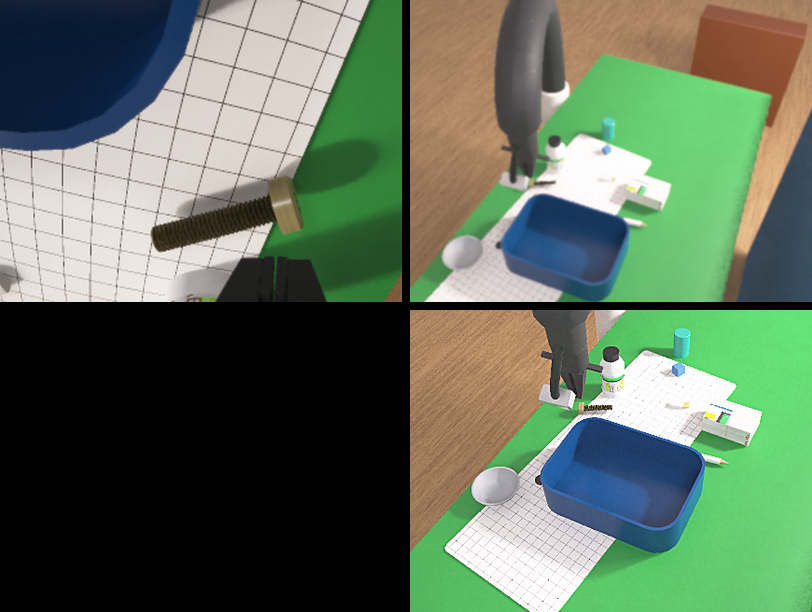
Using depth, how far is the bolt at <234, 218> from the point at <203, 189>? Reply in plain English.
In the real scene, the bolt at <234, 218> and the point at <203, 189> are separated by 20 mm, point to point.
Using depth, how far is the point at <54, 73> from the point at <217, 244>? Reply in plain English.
In the real scene, the point at <54, 73> and the point at <217, 244> are separated by 112 mm, point to point.
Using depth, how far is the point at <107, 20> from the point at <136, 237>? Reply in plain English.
In the real scene, the point at <107, 20> and the point at <136, 237> are separated by 102 mm, point to point.
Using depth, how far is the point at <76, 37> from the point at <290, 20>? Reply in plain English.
In the real scene, the point at <76, 37> and the point at <290, 20> are separated by 74 mm, point to point.
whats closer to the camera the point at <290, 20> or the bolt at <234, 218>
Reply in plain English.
In the comparison between the point at <290, 20> and the bolt at <234, 218>, the closer to the camera is the point at <290, 20>.
